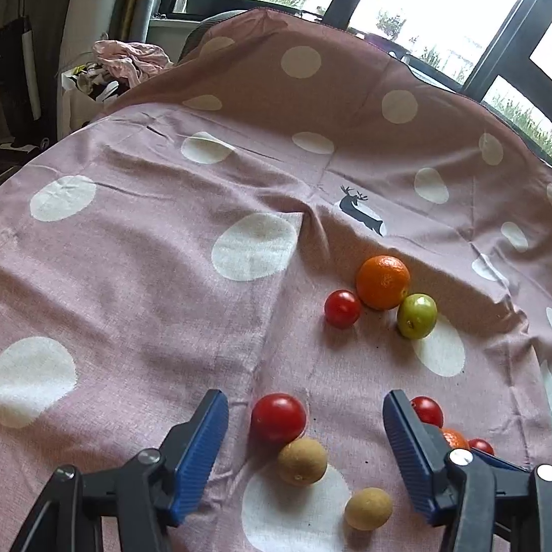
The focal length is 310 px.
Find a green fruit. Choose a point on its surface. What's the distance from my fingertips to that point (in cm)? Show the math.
Where the fingertips would meet: pixel (310, 398), depth: about 13.1 cm
Green fruit: pixel (417, 314), depth: about 23.3 cm
Forward = object depth - fingertip depth = 23.3 - 13.1 = 10.2 cm
Right of the fingertips: about 8.3 cm
Down from the fingertips: about -3.7 cm
Distance = sqrt(forward^2 + right^2 + down^2) = sqrt(10.2^2 + 8.3^2 + (-3.7)^2) = 13.7 cm
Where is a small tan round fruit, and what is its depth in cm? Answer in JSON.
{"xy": [369, 508], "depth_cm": 13.6}
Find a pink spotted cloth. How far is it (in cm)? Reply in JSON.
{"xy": [170, 252], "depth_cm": 20.3}
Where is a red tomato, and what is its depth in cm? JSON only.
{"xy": [277, 416], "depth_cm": 15.1}
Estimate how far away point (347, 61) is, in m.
0.387
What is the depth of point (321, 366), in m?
0.205
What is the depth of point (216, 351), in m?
0.157
